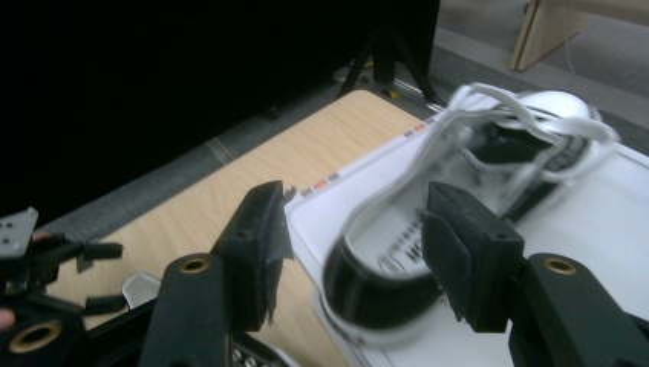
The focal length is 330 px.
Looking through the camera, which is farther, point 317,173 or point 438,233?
point 317,173

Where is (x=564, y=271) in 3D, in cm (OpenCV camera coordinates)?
(4.7, 1.7, 6.4)

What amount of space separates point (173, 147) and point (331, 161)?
0.938 meters

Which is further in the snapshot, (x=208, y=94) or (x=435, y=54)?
(x=435, y=54)

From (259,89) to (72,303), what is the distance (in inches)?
43.89

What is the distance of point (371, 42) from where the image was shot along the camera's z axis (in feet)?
4.754

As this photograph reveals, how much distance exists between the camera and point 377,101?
609 mm

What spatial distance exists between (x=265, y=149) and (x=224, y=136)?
38.94 inches

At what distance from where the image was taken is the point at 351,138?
55.4 cm

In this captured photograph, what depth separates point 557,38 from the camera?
1575 millimetres

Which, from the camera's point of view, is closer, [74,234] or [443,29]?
[74,234]

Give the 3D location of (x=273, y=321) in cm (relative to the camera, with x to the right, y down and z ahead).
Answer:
(-5.8, 15.8, 37.7)

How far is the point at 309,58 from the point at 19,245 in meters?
1.241

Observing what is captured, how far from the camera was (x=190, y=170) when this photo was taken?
1.380 m

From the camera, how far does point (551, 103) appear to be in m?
0.259

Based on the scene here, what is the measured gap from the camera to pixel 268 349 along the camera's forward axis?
0.327 m

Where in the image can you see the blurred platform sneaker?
[389,230]

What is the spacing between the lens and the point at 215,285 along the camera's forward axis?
0.060m
